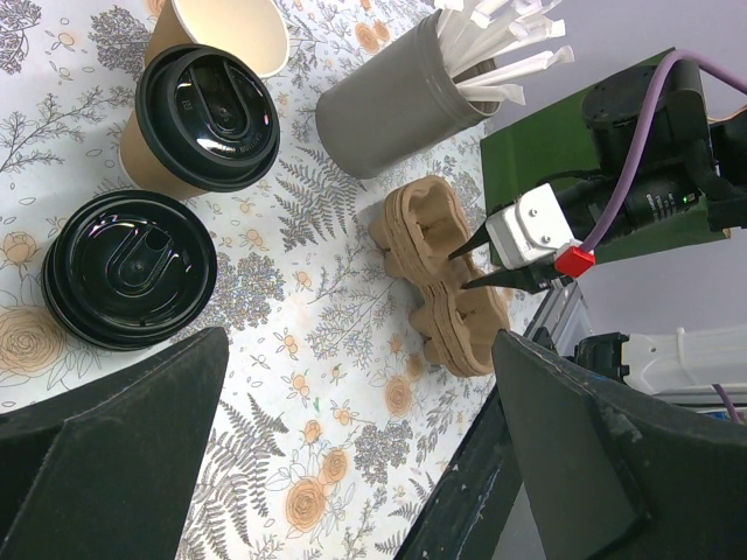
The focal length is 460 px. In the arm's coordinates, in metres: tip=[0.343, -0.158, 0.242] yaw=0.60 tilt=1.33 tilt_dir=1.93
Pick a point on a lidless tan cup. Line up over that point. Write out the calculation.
Lidless tan cup: pixel (245, 28)
Going straight down, the gripper lands at: (128, 393)
Error right in the picture ≈ 0.008 m
Error up in the picture ≈ 0.254 m
Picture right, in the arm's axes = (cos(yaw), sin(yaw)) = (cos(0.60), sin(0.60)) = (0.825, 0.565)
Picture up, in the arm's axes = (-sin(yaw), cos(yaw)) = (-0.565, 0.825)
Move = error right × picture right + error up × picture up = 0.008 × (0.825, 0.565) + 0.254 × (-0.565, 0.825) = (-0.137, 0.214) m
Goal = tip + move = (0.343, -0.158) + (-0.137, 0.214) = (0.206, 0.056) m
Length of the move = √((-0.137)² + 0.214²) = 0.254 m
Lined up to begin with (within 0.02 m)? 0.254 ≥ 0.02, so no
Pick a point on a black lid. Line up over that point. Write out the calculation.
Black lid: pixel (206, 111)
Going straight down, the gripper lands at: (128, 393)
Error right in the picture ≈ -0.020 m, after correcting for the viewing angle (in raw pixels, the point is right of the landing spot)
Error up in the picture ≈ 0.147 m
Picture right, in the arm's axes = (cos(yaw), sin(yaw)) = (cos(0.60), sin(0.60)) = (0.825, 0.565)
Picture up, in the arm's axes = (-sin(yaw), cos(yaw)) = (-0.565, 0.825)
Move = error right × picture right + error up × picture up = -0.020 × (0.825, 0.565) + 0.147 × (-0.565, 0.825) = (-0.100, 0.110) m
Goal = tip + move = (0.343, -0.158) + (-0.100, 0.110) = (0.243, -0.048) m
Length of the move = √((-0.100)² + 0.110²) = 0.149 m
Lined up to begin with (within 0.02 m)? 0.149 ≥ 0.02, so no
